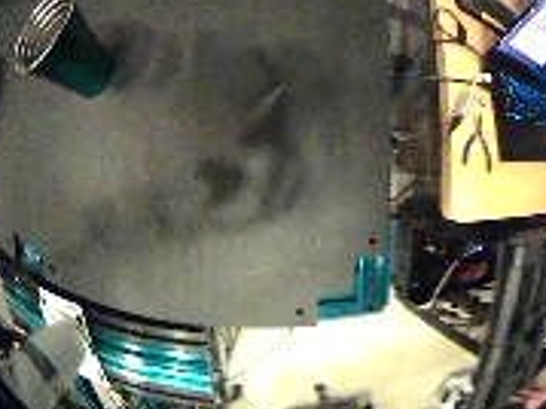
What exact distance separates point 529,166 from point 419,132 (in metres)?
0.666

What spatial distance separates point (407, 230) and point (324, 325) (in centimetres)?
64.0

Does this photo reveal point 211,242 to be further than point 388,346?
No

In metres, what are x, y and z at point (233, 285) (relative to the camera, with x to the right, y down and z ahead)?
(-0.052, 0.100, 0.295)

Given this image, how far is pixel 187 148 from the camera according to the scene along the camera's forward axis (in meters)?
0.283

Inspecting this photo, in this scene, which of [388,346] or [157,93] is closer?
[157,93]

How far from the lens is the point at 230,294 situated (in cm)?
29.6

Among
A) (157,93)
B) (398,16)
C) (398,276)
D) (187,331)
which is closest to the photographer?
(157,93)

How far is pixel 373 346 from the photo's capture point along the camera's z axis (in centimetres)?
115.8

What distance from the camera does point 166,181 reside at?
0.284 m

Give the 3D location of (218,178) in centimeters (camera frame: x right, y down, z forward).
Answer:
(-6.8, -2.9, 28.8)

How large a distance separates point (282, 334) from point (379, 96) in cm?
119.8

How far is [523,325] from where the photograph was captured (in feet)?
0.899

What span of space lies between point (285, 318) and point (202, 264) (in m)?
0.123

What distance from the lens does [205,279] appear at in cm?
29.3

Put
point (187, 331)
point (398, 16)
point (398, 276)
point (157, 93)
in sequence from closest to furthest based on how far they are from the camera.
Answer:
point (157, 93) → point (187, 331) → point (398, 16) → point (398, 276)

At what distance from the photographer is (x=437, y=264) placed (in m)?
0.984

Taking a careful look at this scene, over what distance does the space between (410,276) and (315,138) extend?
102.2 cm

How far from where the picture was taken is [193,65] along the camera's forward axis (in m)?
0.276

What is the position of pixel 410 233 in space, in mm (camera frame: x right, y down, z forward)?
(631, 164, 980)

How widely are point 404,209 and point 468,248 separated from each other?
43.9 cm

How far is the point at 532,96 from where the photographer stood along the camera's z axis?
0.314 m
